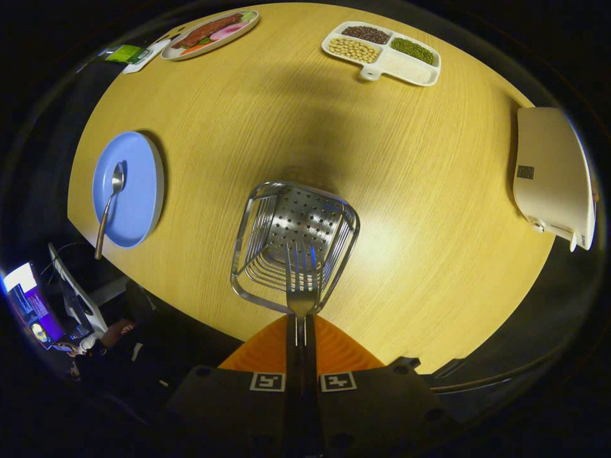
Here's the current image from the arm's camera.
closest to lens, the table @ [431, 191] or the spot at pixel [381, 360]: The table @ [431, 191].
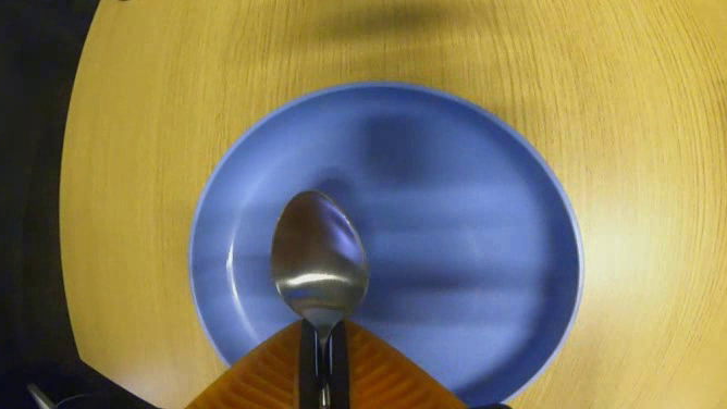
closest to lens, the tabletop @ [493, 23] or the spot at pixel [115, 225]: The tabletop @ [493, 23].
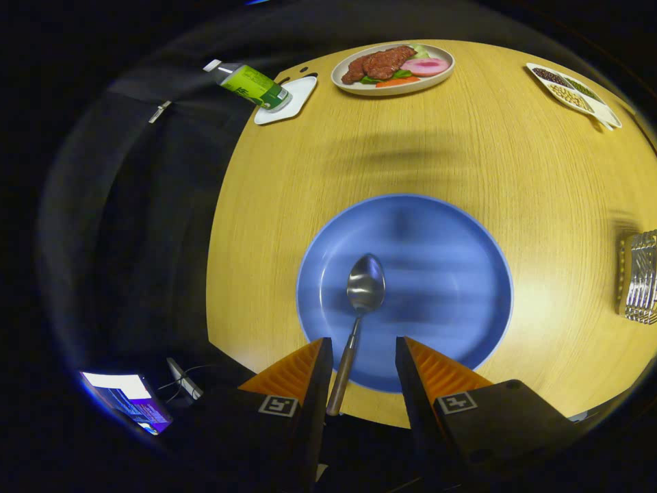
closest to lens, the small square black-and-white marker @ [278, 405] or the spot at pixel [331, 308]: The small square black-and-white marker @ [278, 405].
